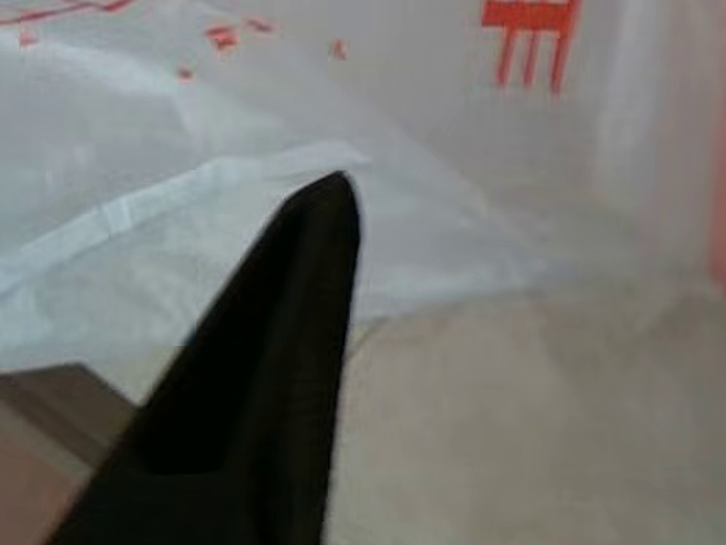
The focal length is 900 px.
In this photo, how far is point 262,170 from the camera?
295mm

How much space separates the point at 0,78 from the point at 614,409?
24.3 centimetres

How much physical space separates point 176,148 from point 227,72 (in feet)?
0.130

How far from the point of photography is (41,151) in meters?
0.306

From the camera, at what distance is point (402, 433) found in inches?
15.43

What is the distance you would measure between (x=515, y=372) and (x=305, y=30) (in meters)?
0.172

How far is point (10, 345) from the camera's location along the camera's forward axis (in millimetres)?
335

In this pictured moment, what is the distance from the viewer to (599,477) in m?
0.366

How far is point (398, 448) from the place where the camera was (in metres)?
0.397

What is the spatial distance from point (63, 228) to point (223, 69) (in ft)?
0.270

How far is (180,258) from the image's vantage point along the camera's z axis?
1.054 feet

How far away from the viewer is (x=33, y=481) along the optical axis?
41.6 cm

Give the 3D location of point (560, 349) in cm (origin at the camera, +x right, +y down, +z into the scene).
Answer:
(7.7, 3.0, 34.4)

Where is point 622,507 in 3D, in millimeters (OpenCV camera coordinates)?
(110, 100, 370)

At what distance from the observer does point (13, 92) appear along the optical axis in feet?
0.989

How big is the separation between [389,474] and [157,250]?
15.3cm

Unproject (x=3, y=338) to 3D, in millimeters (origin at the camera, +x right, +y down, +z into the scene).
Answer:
(-117, 22, 332)

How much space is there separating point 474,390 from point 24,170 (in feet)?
0.593
